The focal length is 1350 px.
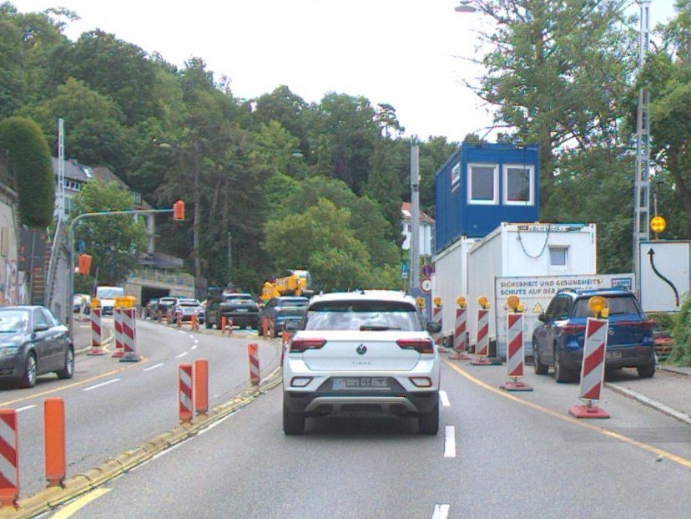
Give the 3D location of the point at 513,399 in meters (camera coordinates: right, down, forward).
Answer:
(2.50, 2.00, 19.95)

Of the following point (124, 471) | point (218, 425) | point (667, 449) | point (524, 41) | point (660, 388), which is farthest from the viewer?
point (524, 41)

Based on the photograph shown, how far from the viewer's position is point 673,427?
54.0 ft

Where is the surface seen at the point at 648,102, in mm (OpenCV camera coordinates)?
(8220, -4085, 36099)

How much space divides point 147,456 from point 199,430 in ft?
8.39

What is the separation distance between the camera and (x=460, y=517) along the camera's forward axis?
9.46m

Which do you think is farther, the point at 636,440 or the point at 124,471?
the point at 636,440

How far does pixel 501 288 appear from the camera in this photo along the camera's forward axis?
31.8 meters

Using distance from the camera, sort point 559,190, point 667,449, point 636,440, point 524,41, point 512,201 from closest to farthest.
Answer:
point 667,449
point 636,440
point 512,201
point 559,190
point 524,41

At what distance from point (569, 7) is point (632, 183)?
7465mm

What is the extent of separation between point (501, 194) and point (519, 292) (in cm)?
1024

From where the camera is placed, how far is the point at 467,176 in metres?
41.5

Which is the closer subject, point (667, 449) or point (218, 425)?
point (667, 449)

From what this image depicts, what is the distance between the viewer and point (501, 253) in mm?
34182

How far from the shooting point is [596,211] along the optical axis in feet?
133

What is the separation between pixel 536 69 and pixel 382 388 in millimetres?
30079

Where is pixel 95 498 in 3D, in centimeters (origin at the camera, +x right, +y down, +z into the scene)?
(-193, 177, 1078)

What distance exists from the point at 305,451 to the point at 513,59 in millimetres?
30963

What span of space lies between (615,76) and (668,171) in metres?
4.70

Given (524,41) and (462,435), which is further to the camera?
(524,41)

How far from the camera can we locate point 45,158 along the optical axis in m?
57.5

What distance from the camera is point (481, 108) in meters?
53.6

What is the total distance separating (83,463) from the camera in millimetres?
13036
